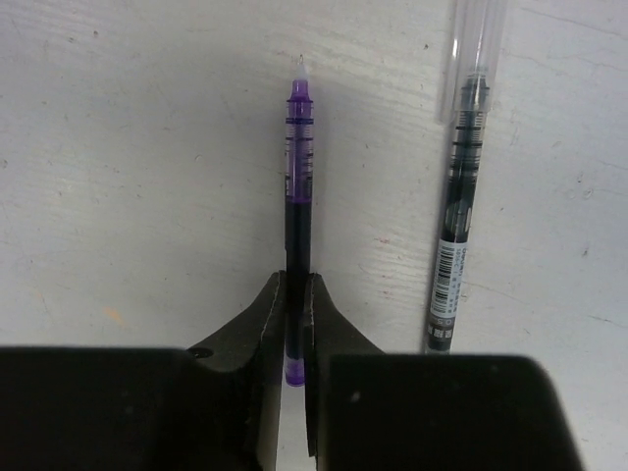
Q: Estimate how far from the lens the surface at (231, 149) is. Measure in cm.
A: 13.6 cm
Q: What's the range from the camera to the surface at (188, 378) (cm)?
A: 4.2 cm
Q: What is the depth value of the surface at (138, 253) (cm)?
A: 14.8 cm
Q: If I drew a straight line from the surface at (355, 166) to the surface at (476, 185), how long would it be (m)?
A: 0.045 m
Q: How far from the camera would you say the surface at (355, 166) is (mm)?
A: 137 mm
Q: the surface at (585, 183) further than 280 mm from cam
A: nope
